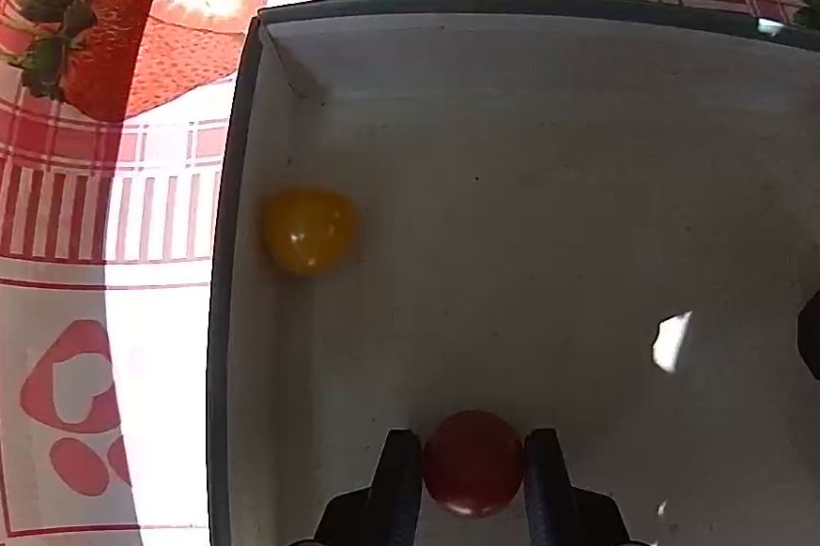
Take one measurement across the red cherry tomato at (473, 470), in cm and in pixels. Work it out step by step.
True size ≈ 2.3 cm
Edges: (473, 409), (473, 517)
Apparent size = 517 - 409 = 108 px
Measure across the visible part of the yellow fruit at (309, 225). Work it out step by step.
True size ≈ 2.0 cm
Edges: (309, 189), (309, 277)
Apparent size = 277 - 189 = 88 px
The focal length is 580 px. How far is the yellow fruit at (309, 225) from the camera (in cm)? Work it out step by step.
Depth = focal length × true size / apparent size = 580 × 2.0 / 88 = 13.2 cm
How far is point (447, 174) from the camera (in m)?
0.140
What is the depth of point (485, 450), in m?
0.112
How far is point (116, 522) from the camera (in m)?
0.118
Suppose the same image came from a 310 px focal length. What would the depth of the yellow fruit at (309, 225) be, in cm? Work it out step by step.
Depth = focal length × true size / apparent size = 310 × 2.0 / 88 = 7.0 cm
